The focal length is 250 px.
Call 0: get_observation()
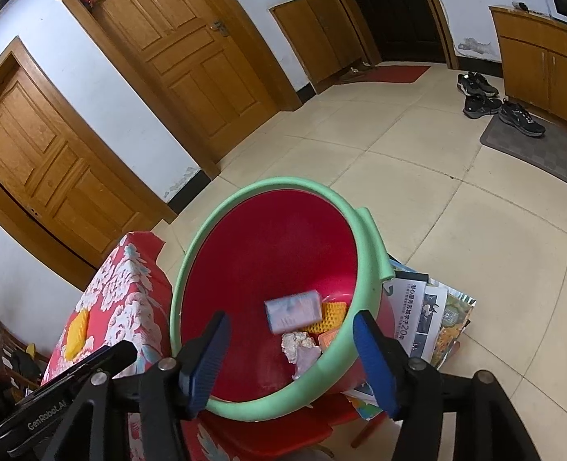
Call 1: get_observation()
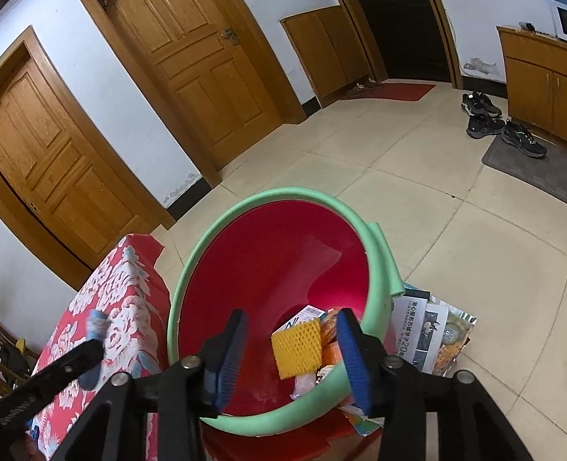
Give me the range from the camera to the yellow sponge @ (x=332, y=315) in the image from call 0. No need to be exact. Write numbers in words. four hundred millimetres
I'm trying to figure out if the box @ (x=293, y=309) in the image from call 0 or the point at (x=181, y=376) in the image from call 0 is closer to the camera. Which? the point at (x=181, y=376) in the image from call 0
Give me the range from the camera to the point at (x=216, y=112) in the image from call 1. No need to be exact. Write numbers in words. one thousand seven hundred seventy-two millimetres
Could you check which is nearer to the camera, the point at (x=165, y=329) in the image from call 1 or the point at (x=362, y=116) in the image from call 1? the point at (x=165, y=329) in the image from call 1
